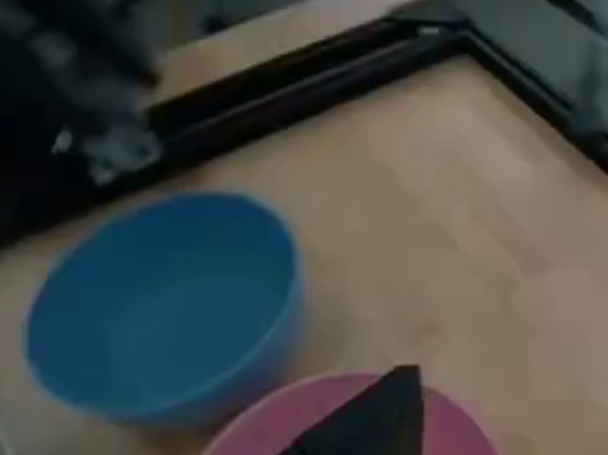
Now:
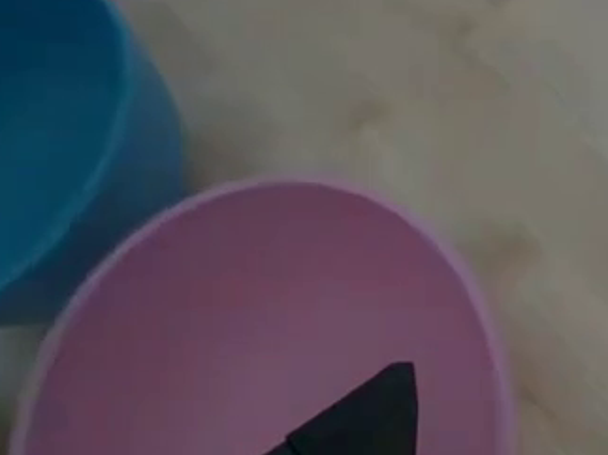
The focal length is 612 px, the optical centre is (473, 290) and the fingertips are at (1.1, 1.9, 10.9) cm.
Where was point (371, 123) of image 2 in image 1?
[435, 337]
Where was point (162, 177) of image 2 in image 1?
[284, 354]
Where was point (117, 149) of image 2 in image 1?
[279, 325]
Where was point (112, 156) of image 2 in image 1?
[275, 329]
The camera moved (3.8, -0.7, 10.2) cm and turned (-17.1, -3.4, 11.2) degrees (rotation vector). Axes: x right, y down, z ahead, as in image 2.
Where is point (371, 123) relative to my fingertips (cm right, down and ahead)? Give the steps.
In image 1: (435, 337)
Lens distortion: small
Corrected for the turn = (435, 337) rotated by (17.1, 3.4, -11.2) degrees = (463, 156)
Parallax in x = 463 − 371 = 92 px
Pixels from centre = 463 − 473 = -10 px
Depth = (focal length × move right − pixels from centre × move ahead) ÷ parallax = (612 × 3.8 − (-10) × 10.2) ÷ 92 = (2325.6 − (-102)) ÷ 92 = 2427.6 ÷ 92 = 26.4 cm
Right of the camera = (x − centre x) × depth ÷ focal length = (371 − 473) × 26.4 ÷ 612 = -4.4 cm
Down from the camera = (y − centre y) × depth ÷ focal length = (123 − 290) × 26.4 ÷ 612 = -7.2 cm
Offset = (right, down, depth) − fingertips = (-4.4, -7.2, 26.4) − (1.1, 1.9, 10.9) = (-5.5, -9.1, 15.5) cm
Would closing now pinch that exact spot? no
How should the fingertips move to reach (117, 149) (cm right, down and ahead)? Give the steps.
In image 1: (279, 325)
Lens distortion: small
Corrected for the turn = (279, 325) rotated by (17.1, 3.4, -11.2) degrees = (308, 176)
Parallax in x = 308 − 117 = 191 px
Pixels from centre = 308 − 473 = -165 px
Depth = (focal length × move right − pixels from centre × move ahead) ÷ parallax = (612 × 3.8 − (-165) × 10.2) ÷ 191 = (2325.6 − (-1683)) ÷ 191 = 4008.6 ÷ 191 = 21.0 cm
Right of the camera ≈ -12.4 cm
Down from the camera ≈ -4.9 cm
Offset = (right, down, depth) − fingertips = (-12.4, -4.9, 21.0) − (1.1, 1.9, 10.9) = (-13.5, -6.8, 10.1) cm
Would closing now pinch that exact spot? no
